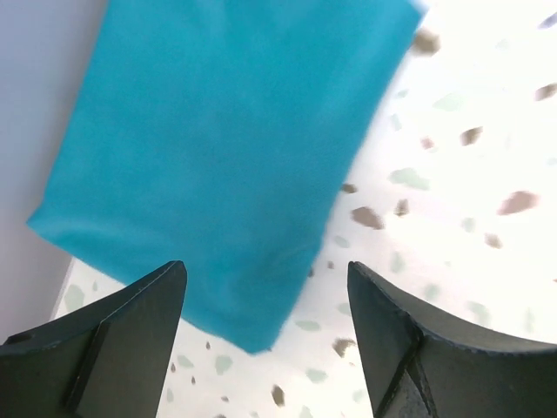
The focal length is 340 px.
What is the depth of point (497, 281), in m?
0.20
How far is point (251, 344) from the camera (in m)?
0.22
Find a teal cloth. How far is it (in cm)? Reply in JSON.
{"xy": [219, 122], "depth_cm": 21.6}
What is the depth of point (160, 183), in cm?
22.5
